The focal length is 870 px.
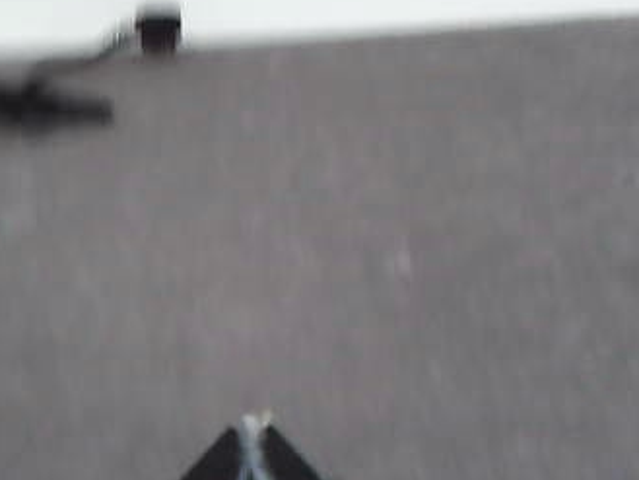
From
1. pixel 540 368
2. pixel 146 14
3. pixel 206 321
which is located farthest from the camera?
pixel 146 14

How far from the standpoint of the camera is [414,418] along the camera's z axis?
319 mm

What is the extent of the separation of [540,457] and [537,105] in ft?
1.085

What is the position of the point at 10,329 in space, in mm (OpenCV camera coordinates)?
(-131, 38, 363)

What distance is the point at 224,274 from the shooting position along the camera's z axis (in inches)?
15.85

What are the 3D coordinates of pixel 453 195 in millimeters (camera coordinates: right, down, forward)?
(71, -24, 475)

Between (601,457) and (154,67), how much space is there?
0.470m

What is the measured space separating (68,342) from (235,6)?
0.433 meters

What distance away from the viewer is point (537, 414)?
32.2cm

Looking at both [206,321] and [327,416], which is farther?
[206,321]

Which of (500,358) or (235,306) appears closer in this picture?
(500,358)

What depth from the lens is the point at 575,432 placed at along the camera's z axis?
0.314 metres

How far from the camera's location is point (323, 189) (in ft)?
1.576

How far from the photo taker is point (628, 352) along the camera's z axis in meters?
0.355

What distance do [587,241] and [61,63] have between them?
43.1cm

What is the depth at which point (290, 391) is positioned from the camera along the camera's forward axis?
33.1 centimetres

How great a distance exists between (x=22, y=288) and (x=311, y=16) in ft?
1.371

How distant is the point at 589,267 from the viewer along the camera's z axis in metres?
0.411

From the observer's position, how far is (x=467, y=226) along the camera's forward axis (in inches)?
17.49

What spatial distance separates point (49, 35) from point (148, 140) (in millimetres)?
230

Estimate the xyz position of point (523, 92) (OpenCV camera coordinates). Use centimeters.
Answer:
(13.6, -9.9, 60.7)

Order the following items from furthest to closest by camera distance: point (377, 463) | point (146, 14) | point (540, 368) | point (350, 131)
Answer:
point (146, 14) → point (350, 131) → point (540, 368) → point (377, 463)

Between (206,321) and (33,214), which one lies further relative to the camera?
(33,214)
